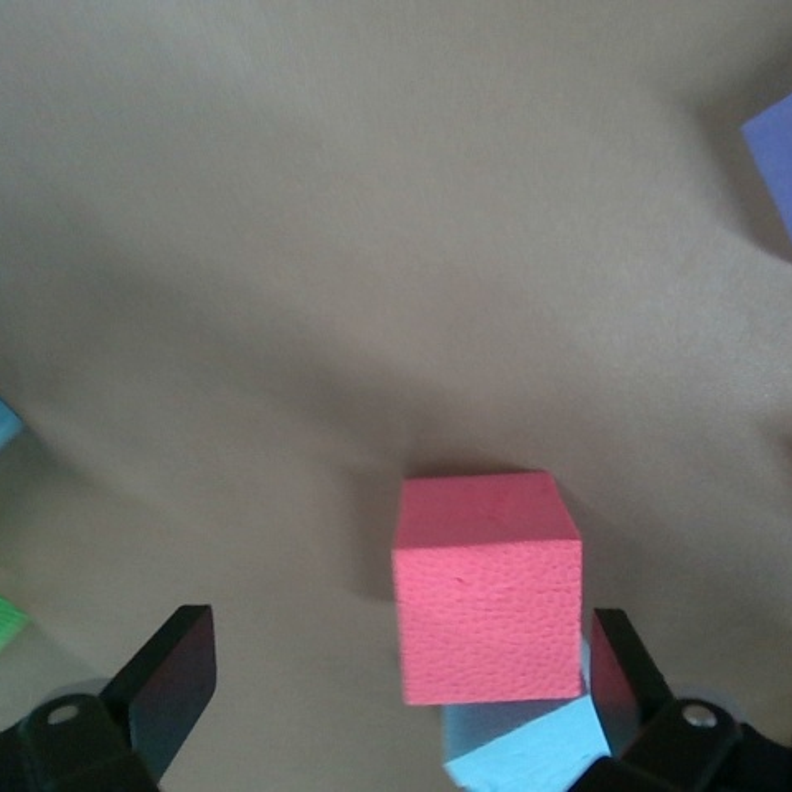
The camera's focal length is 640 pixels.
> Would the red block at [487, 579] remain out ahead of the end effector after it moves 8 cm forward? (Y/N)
N
